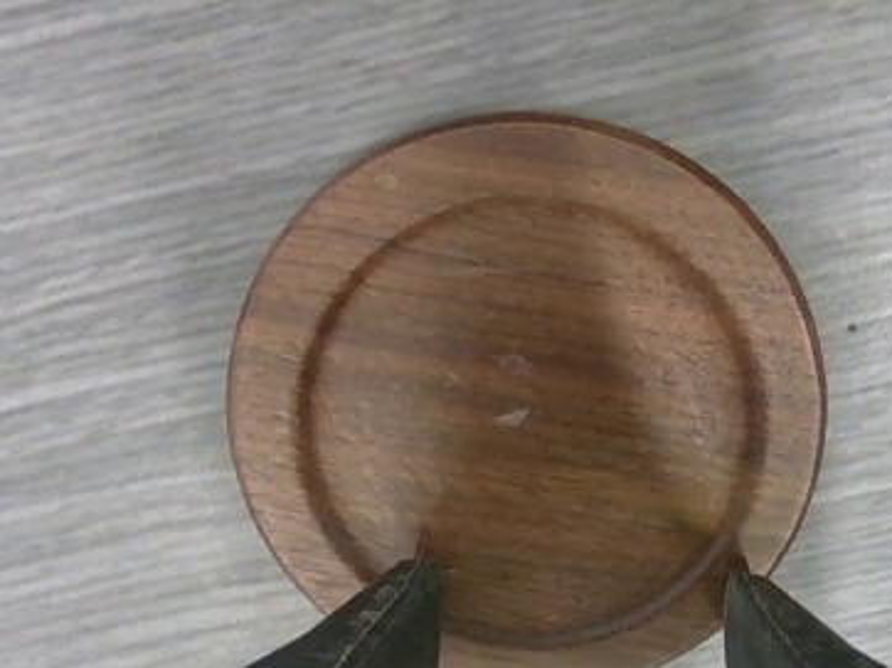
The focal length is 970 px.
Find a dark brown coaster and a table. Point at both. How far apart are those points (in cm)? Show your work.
Dark brown coaster: pixel (526, 375), depth ≈ 14.4 cm
Table: pixel (25, 178), depth ≈ 13.9 cm
Offset in the image plane ≈ 7.8 cm
Depth offset = 14.4 - 13.9 = 0.5 cm
Total distance = sqrt(offset in the image plane^2 + depth offset^2) = sqrt(7.8^2 + 0.5^2) = 7.8 cm
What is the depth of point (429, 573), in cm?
14.3
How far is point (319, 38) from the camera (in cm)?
13.4
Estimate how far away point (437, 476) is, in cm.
14.8
